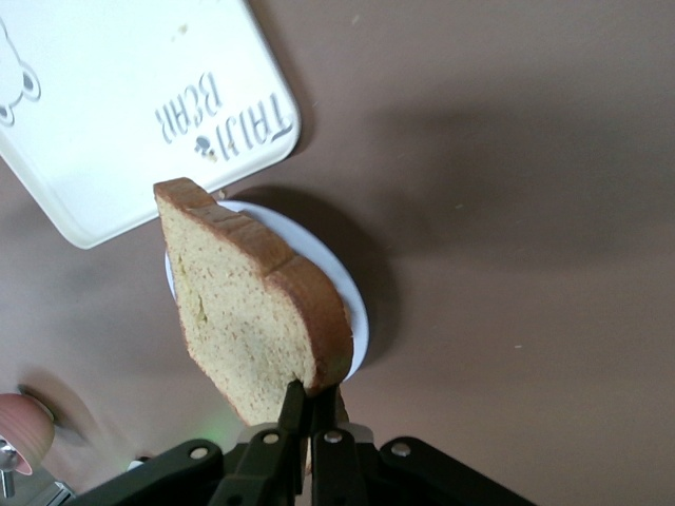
Farther one, point (x=485, y=37) or point (x=323, y=323)? Point (x=485, y=37).
Farther one, point (x=637, y=249) or point (x=601, y=483)? Point (x=601, y=483).
Farther one, point (x=423, y=132) or point (x=142, y=75)? Point (x=142, y=75).
In this image, is point (x=128, y=80) over 50 centimetres away from the camera? No.
I want to know how far point (x=128, y=80) is from point (x=485, y=37). Report lengths in centimeters. No need to be exact. Say it as you would aloud. Thirty centimetres.
Give the 3D distance separating point (x=423, y=132) and point (x=637, y=249). Report lengths in centimeters. No need to be exact. Say it as you would aloud. Sixteen centimetres.
